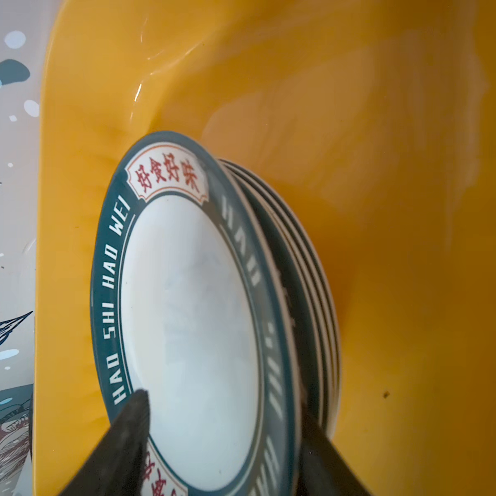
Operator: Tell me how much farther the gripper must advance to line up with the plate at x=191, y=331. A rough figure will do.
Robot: The approach depth from the fingertips to the plate at x=191, y=331 is about 4cm.
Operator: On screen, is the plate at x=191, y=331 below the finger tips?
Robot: No.
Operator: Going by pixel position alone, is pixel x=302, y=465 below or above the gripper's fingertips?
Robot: In the image, pixel x=302, y=465 is below the gripper's fingertips.
